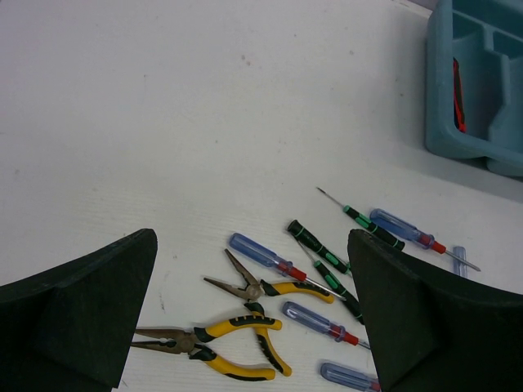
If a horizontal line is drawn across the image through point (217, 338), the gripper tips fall above it.
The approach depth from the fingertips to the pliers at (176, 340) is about 0.014 metres.
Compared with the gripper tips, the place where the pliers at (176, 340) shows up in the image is lower.
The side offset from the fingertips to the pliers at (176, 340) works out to 0.085 metres to the left.
